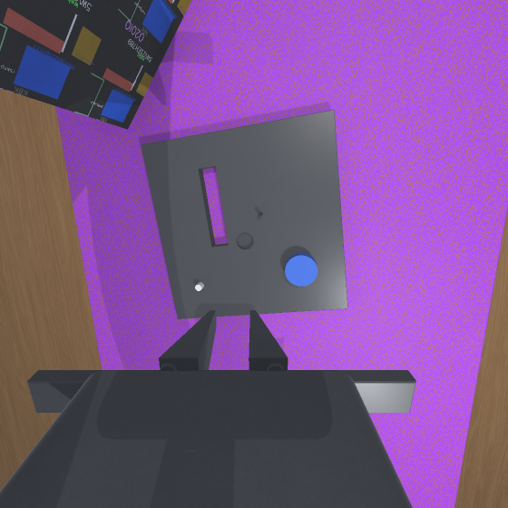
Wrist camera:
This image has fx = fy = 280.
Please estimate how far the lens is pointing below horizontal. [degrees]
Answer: 74°
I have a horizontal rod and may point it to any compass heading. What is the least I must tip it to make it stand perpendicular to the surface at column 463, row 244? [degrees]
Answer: 90°
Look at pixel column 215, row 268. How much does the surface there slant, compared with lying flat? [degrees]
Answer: 0°
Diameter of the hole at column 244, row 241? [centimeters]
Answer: 2 cm
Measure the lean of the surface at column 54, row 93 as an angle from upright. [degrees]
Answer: 0°
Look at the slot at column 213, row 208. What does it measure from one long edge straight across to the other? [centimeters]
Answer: 2 cm
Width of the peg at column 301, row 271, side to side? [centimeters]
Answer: 4 cm
